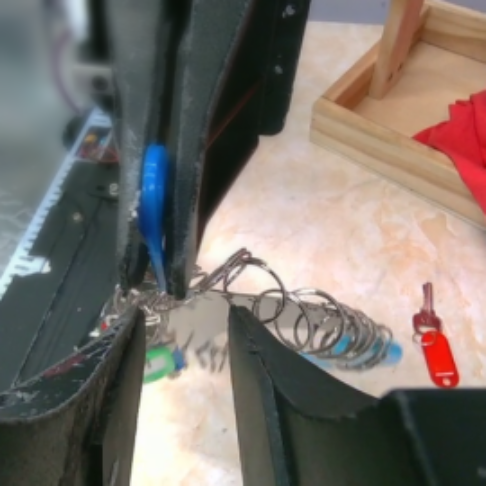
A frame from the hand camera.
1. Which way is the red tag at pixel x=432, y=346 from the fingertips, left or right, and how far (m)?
right 0.199 m
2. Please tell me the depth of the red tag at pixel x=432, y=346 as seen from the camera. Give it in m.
0.369 m
